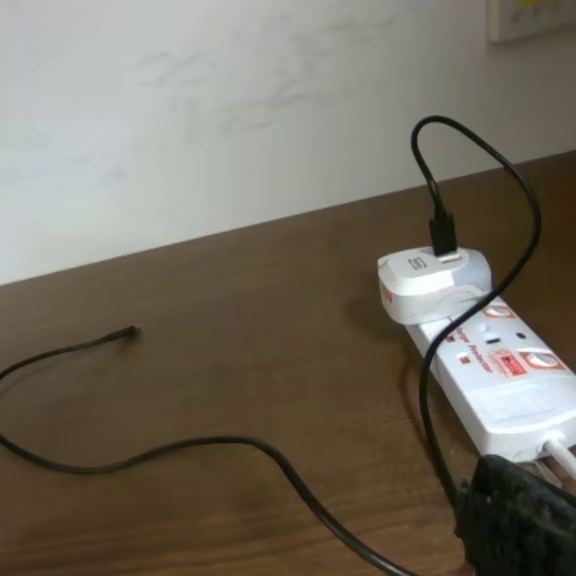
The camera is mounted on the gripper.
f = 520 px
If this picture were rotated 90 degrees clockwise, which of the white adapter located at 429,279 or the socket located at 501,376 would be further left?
the socket
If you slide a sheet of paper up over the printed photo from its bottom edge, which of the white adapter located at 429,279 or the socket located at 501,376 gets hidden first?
the socket
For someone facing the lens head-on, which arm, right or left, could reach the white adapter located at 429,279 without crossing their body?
left
